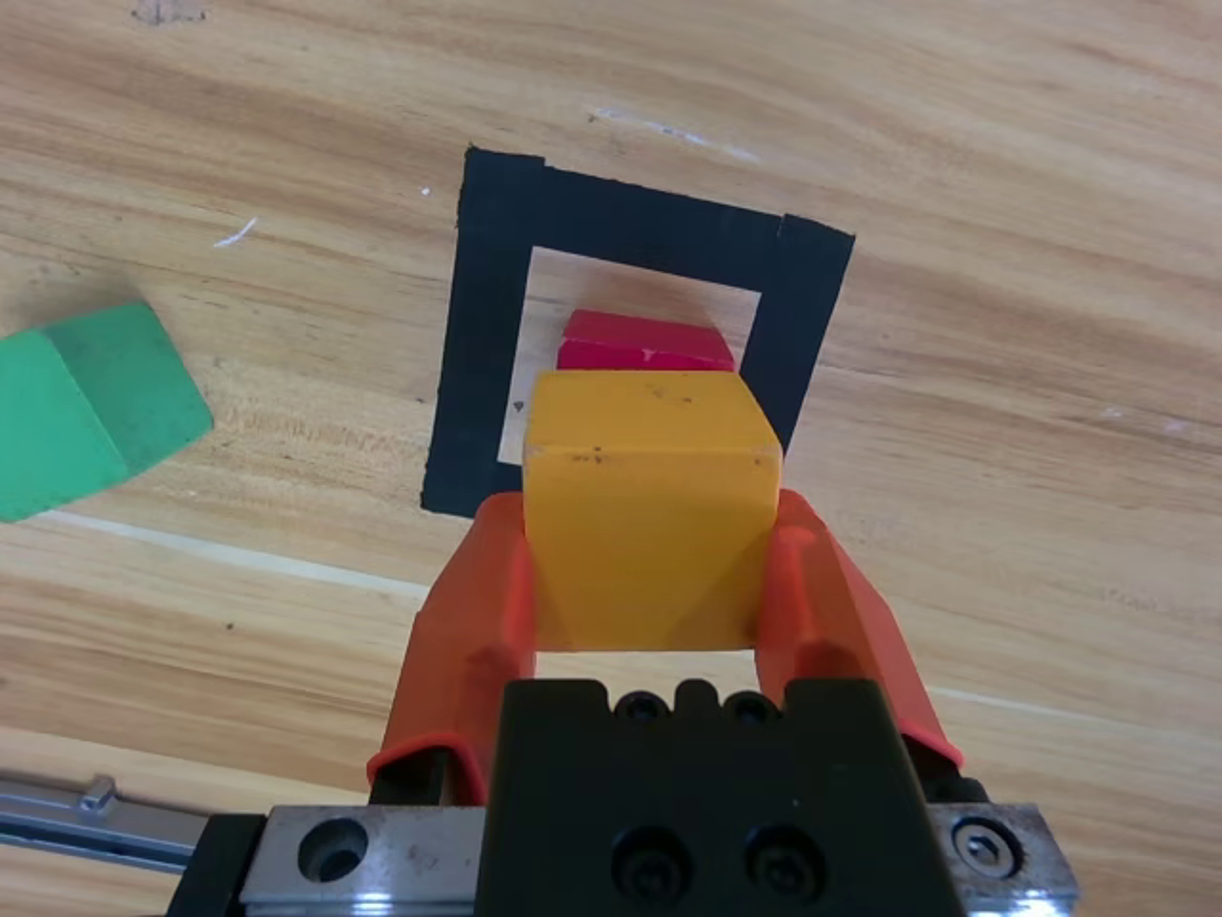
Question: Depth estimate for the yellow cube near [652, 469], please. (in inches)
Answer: 4.7 in

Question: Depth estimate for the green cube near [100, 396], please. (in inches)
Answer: 7.1 in

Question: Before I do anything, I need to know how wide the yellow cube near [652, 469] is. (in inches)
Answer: 1.6 in

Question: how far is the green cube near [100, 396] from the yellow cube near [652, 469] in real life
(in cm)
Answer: 14.5 cm

